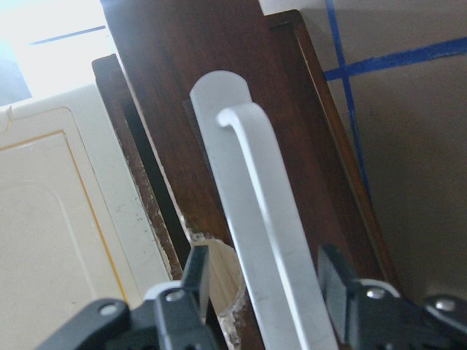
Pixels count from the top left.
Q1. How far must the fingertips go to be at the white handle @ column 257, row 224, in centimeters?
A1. 1.5 centimeters.

